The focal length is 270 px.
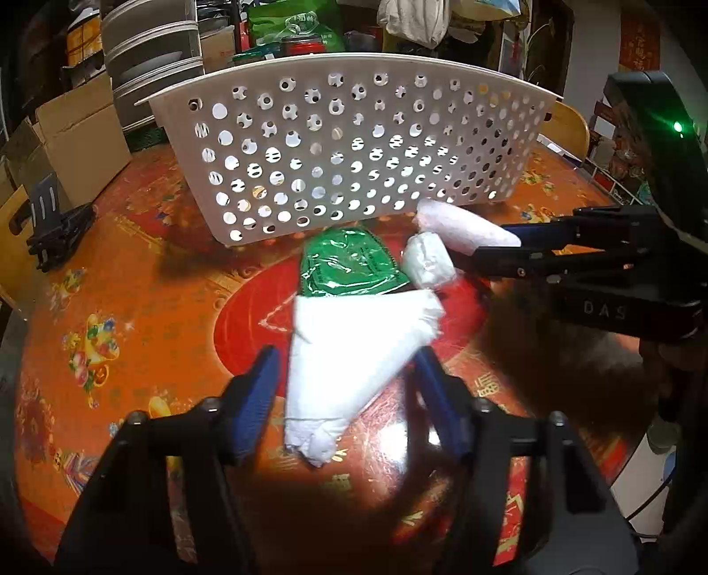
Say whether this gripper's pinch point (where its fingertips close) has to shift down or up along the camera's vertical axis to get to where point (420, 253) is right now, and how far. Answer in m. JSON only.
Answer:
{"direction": "up", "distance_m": 0.050}

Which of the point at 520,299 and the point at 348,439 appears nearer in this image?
the point at 348,439

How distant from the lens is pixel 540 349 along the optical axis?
135mm

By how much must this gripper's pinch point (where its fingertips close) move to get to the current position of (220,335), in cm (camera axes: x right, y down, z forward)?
(-7.4, -0.2, 1.5)

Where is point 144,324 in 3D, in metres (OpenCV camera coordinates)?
(-0.140, 0.030, 0.148)

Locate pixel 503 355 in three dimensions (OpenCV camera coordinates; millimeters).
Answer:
(90, 43, 134)

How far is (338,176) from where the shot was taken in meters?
0.156

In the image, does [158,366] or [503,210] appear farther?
[503,210]

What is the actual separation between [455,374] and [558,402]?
0.072 metres

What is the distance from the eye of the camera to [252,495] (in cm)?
9.0

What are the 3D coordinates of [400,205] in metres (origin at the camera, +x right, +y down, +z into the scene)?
(0.039, -0.055, 0.193)

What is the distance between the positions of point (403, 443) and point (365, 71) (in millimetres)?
179

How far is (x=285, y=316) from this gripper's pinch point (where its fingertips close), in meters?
0.046

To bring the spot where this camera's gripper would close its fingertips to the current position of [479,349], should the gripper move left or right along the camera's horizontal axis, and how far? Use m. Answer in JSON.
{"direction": "right", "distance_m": 0.075}

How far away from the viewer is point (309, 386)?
9.7 centimetres

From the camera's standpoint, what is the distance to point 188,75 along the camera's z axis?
39.6 cm

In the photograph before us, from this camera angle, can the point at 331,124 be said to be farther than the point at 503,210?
No

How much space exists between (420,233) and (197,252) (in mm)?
170

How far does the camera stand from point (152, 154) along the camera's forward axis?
1.285 feet

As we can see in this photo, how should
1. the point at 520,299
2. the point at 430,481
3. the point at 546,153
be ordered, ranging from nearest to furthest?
the point at 430,481 → the point at 520,299 → the point at 546,153

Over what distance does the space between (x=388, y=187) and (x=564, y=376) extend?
0.170 meters

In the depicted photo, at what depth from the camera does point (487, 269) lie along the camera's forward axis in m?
0.158

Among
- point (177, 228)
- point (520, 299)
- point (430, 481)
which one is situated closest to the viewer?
point (430, 481)

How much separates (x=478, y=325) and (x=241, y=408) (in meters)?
0.135

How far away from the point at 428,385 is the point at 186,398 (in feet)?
0.401

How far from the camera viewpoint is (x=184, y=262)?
187 mm

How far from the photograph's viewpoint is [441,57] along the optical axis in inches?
28.31
